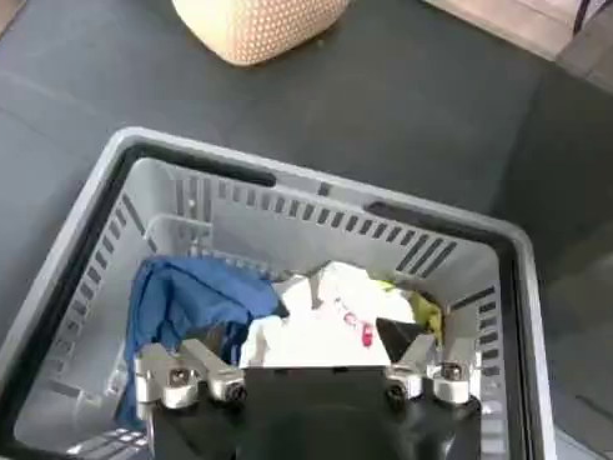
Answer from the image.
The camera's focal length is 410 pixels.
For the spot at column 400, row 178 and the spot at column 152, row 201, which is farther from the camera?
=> the spot at column 400, row 178
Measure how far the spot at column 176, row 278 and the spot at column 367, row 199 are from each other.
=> 21.8 cm
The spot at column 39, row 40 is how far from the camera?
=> 72.4 cm
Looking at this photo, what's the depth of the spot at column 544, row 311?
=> 43.0 cm
